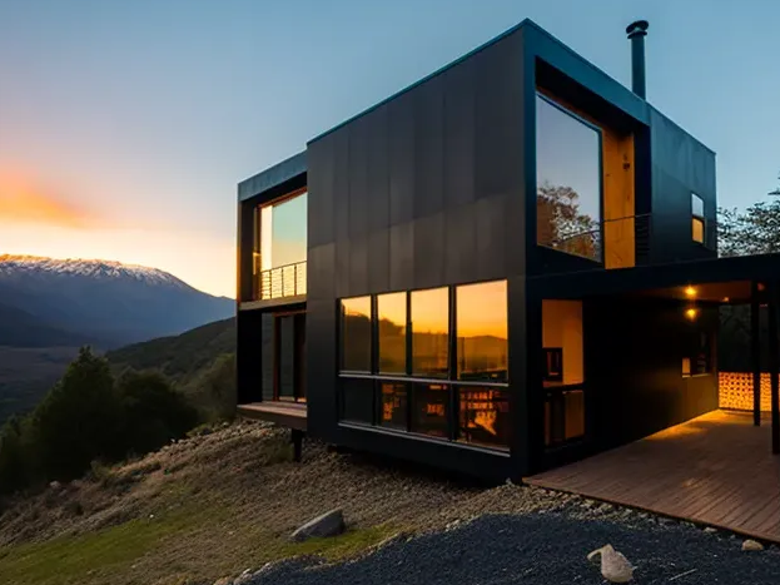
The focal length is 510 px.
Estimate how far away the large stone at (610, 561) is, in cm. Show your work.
Endpoints: (598, 548), (627, 583)
Physical size: about 29.6 cm
Apparent size = sqrt((627 - 598)^2 + (583 - 548)^2) = 45 px
Distance = focal length * physical size / apparent size = 510 * 29.6 / 45 = 335.5 cm
